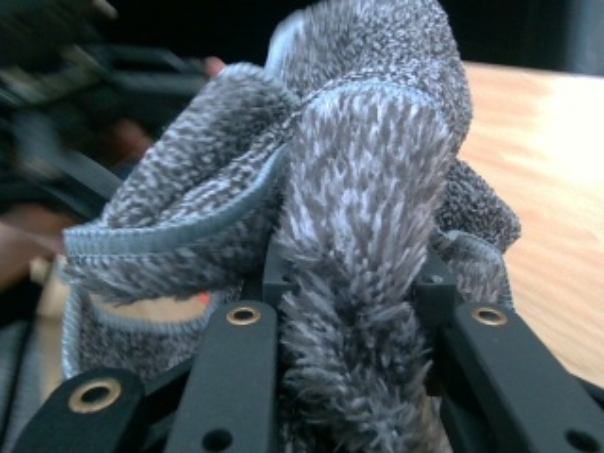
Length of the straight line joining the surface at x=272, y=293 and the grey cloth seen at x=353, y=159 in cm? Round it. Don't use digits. Three centimetres
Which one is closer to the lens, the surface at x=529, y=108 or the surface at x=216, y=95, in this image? The surface at x=216, y=95
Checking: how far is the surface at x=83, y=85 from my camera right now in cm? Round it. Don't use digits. Eighteen centimetres
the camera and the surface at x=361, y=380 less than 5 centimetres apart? No
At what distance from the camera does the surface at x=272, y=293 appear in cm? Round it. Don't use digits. Eight centimetres
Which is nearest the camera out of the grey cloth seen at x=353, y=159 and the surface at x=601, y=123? The grey cloth seen at x=353, y=159
